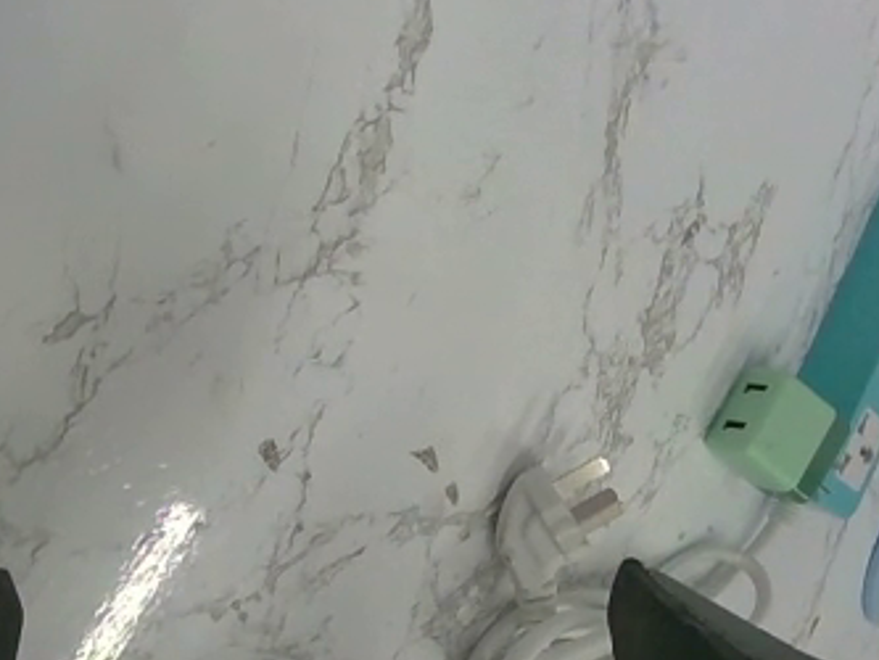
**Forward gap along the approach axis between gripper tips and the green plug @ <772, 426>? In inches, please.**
Still 7.6 inches.

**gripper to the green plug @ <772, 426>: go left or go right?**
I'd say right.

